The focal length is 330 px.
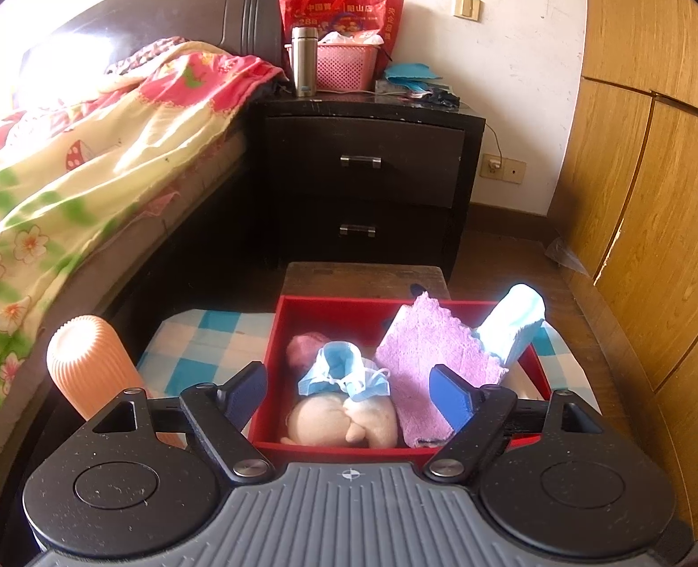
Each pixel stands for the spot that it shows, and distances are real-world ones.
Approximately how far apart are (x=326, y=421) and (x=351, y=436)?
2.5 centimetres

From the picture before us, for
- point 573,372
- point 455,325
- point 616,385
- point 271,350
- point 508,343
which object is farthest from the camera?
point 616,385

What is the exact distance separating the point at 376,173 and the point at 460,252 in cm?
48.3

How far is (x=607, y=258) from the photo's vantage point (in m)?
0.720

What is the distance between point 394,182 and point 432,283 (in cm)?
30.3

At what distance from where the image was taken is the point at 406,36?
0.815 meters

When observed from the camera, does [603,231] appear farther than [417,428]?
Yes

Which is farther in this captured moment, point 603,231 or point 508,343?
point 603,231

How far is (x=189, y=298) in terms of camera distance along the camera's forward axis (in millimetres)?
531

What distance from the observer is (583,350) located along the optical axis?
72.7cm

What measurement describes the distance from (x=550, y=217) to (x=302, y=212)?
0.921m

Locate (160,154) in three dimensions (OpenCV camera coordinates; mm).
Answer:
(-300, -208, 443)

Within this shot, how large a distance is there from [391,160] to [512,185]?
629mm

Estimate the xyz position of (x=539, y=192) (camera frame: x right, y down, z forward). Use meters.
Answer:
(0.709, -0.343, 1.065)

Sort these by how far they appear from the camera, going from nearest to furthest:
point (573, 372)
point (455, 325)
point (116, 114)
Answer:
point (455, 325)
point (573, 372)
point (116, 114)

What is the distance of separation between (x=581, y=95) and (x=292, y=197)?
1002mm

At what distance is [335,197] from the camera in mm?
775

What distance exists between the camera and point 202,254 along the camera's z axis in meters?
0.578

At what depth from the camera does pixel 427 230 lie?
80.1 cm

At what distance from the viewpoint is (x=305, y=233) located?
33.42 inches

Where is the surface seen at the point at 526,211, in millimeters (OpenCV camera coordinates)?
(673, -280, 1117)

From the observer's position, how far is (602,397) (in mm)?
606
